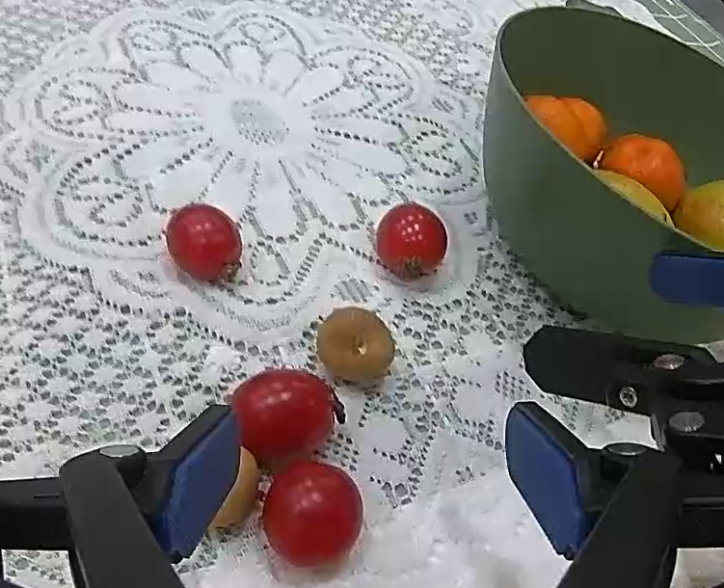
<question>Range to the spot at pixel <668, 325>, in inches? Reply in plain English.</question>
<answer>The depth of the spot at pixel <668, 325> is 11.0 inches.</answer>
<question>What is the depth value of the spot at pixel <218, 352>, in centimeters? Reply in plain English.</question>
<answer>The spot at pixel <218, 352> is at a depth of 25.7 centimeters.</answer>
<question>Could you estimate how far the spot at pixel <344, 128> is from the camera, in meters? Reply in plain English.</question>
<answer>The distance between the lens and the spot at pixel <344, 128> is 0.364 meters.</answer>
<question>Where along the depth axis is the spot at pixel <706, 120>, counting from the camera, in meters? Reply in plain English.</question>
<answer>Looking through the camera, the spot at pixel <706, 120> is about 0.376 meters away.</answer>
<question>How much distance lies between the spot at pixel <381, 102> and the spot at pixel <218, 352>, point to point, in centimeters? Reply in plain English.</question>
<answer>Measured point to point, the spot at pixel <381, 102> and the spot at pixel <218, 352> are 19.3 centimeters apart.</answer>
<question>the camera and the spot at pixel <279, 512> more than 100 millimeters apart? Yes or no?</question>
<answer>Yes</answer>
